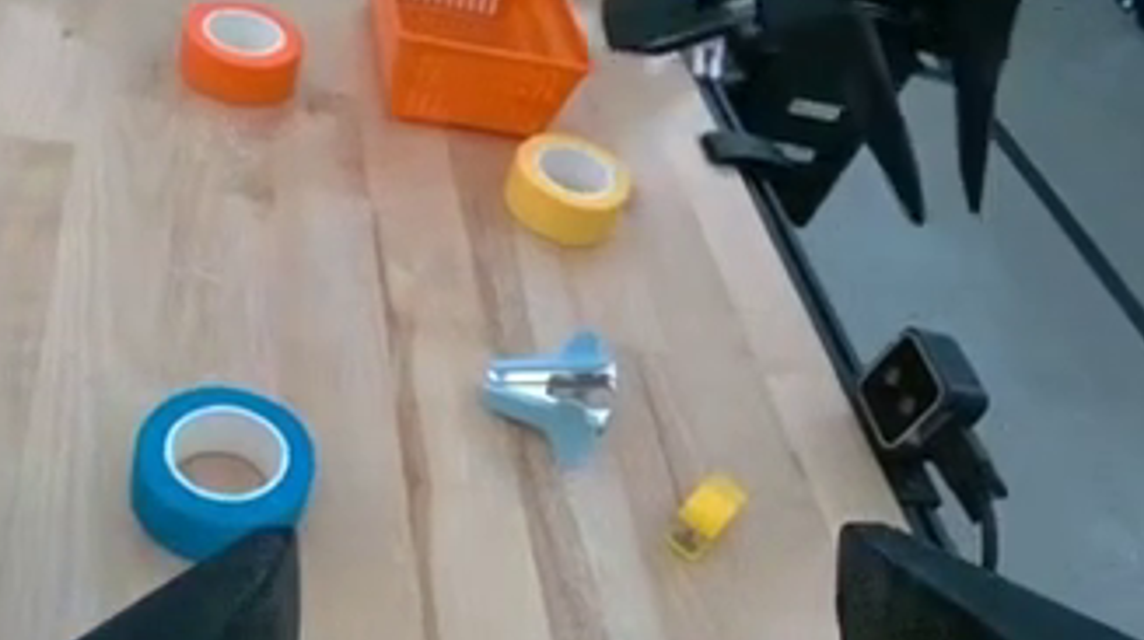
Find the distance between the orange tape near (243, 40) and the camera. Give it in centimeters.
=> 57.2
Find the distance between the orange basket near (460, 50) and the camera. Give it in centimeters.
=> 57.3
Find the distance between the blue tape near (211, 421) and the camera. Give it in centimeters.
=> 39.9
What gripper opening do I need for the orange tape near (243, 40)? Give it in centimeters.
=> 5.7
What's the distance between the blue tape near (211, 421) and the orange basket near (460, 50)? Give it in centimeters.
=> 26.4
